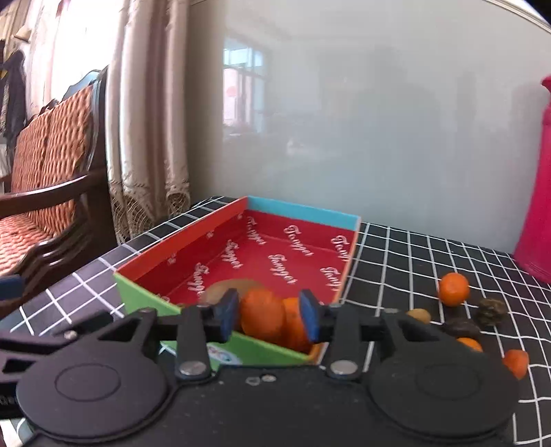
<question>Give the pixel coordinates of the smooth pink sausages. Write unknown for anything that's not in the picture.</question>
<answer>unknown</answer>
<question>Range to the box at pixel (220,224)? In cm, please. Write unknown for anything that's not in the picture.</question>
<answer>Close to 33.0cm.</answer>
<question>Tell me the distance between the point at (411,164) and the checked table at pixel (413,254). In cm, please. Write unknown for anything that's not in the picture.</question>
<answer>I get 18.6cm.</answer>
